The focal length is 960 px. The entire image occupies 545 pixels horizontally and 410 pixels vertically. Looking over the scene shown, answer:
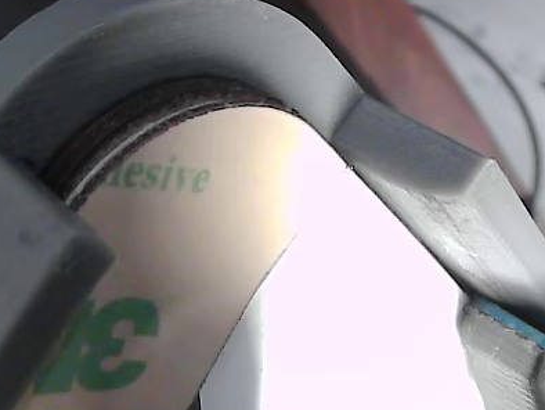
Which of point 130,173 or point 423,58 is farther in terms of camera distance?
point 423,58

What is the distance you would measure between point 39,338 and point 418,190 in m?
0.054

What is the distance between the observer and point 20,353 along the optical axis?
76mm

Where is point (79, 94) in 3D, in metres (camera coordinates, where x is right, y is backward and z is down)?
(-0.020, -0.095, -0.011)

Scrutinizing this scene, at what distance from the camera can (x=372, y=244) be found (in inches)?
5.18

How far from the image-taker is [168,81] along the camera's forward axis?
103 millimetres

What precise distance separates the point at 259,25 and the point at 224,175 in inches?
0.69

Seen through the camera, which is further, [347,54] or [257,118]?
[347,54]

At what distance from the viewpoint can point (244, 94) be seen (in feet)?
0.345

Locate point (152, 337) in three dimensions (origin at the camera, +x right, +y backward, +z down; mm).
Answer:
(-14, -108, 15)

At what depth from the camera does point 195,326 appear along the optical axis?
113 millimetres

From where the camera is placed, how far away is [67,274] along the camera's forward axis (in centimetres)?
7.5

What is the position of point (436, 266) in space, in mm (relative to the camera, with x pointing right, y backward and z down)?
(25, -146, 9)

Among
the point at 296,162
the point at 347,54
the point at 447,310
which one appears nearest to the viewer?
the point at 296,162

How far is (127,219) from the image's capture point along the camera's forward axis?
98 millimetres

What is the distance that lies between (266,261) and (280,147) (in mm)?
15

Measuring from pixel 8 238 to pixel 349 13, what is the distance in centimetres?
53.5

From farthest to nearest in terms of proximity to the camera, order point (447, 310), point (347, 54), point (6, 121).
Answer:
point (347, 54), point (447, 310), point (6, 121)

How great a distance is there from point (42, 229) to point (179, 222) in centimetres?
2.8

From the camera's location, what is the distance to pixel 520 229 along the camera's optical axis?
0.403 ft

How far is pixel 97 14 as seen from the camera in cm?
9.4

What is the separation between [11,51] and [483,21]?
166.9cm
